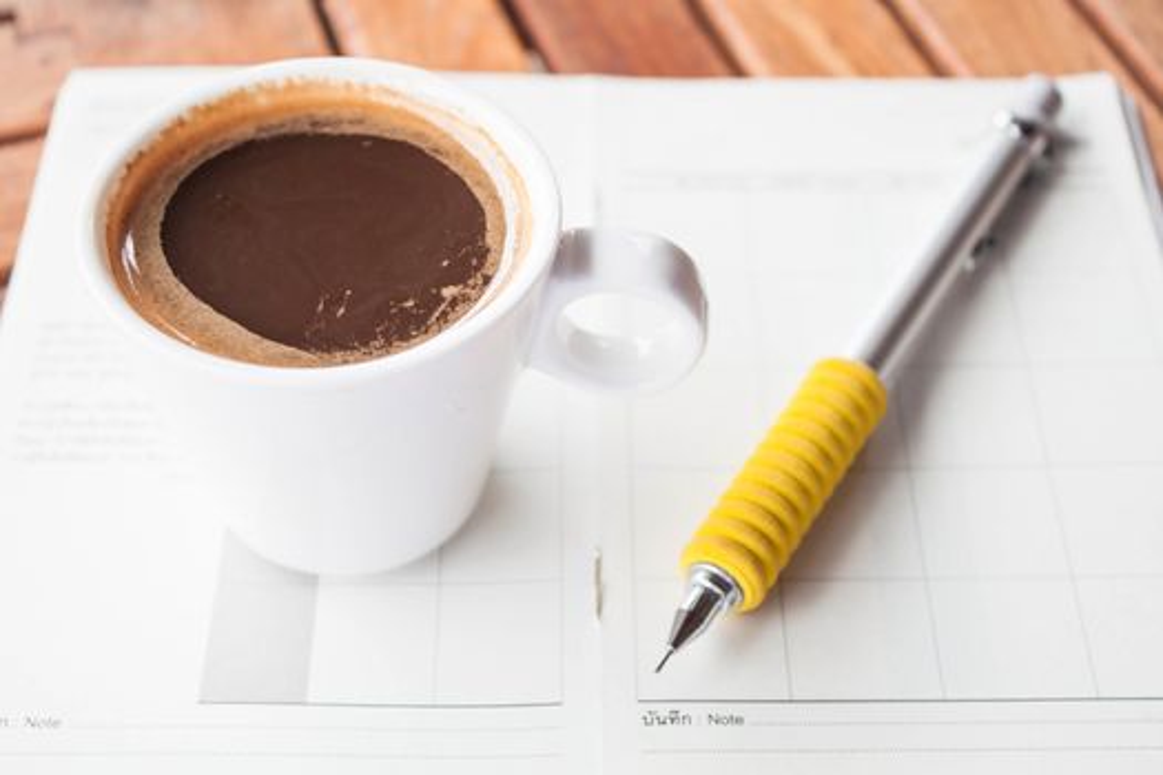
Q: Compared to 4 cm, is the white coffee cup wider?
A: yes
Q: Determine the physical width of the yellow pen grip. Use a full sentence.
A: The physical width of the yellow pen grip comes out to 1.3 cm.
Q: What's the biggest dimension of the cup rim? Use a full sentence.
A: End to end, the cup rim spans about 6.6 cm.
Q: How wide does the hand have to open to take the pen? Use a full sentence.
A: Width-wise, the pen comes in at 1.3 cm.
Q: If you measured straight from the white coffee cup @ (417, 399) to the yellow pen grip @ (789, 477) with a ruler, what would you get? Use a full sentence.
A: The yellow pen grip @ (789, 477) lies at a distance from the white coffee cup @ (417, 399) of about 6.5 cm.
